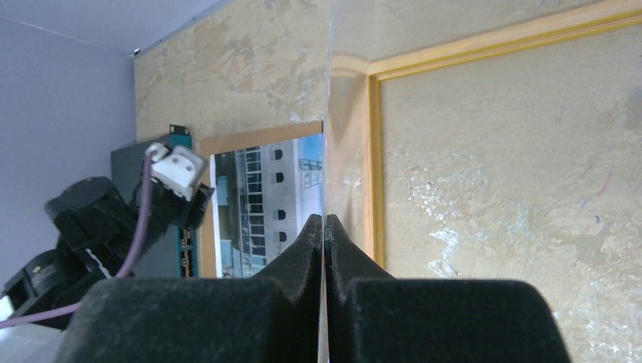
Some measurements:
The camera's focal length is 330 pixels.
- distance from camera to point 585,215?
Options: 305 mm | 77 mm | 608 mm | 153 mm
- 305 mm
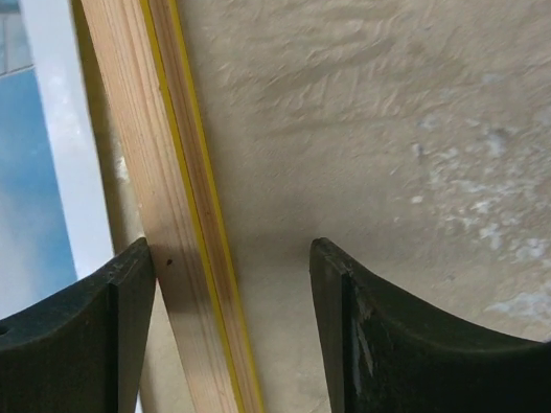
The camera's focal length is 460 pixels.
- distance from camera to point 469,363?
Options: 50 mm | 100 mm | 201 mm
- 50 mm
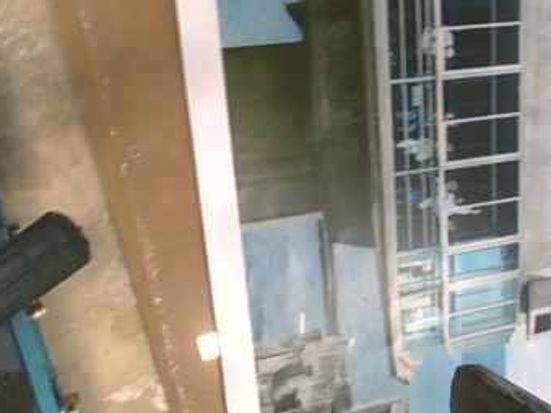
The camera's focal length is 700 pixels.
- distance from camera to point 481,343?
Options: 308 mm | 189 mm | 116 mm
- 308 mm
